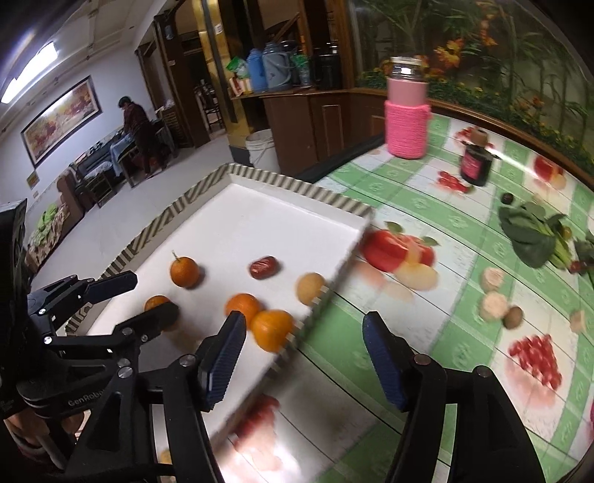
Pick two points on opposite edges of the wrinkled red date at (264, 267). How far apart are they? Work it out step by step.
Physical size ~ 2.9 cm
Endpoints: (250, 274), (278, 262)
Size in the image = sqrt((278 - 250)**2 + (274 - 262)**2) = 30 px
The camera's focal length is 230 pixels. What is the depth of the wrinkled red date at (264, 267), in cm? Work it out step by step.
Depth = focal length * physical size / size in the image = 230 * 2.9 / 30 = 22.2 cm
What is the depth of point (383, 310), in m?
0.19
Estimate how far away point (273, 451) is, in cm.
11.9
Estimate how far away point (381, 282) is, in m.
0.20
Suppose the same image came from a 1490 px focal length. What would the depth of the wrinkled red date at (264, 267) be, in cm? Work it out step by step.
Depth = focal length * physical size / size in the image = 1490 * 2.9 / 30 = 144.0 cm
